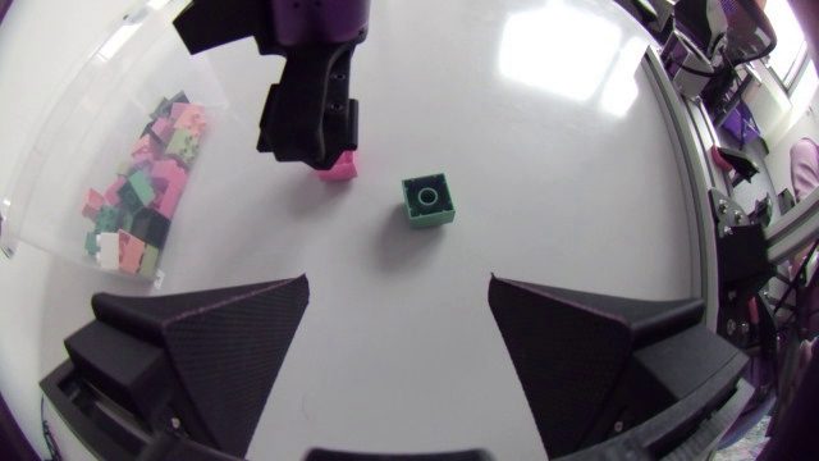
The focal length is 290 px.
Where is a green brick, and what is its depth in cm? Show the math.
Pixel: (428, 199)
Edges: (404, 205), (451, 197)
Size in the image = sqrt((451 - 404)^2 + (205 - 197)^2) = 48 px
Physical size ≈ 3.3 cm
Depth = focal length * physical size / size in the image = 290 * 3.3 / 48 = 19.9 cm
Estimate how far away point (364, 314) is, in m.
0.19
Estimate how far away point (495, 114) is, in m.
0.26
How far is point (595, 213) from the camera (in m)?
0.20
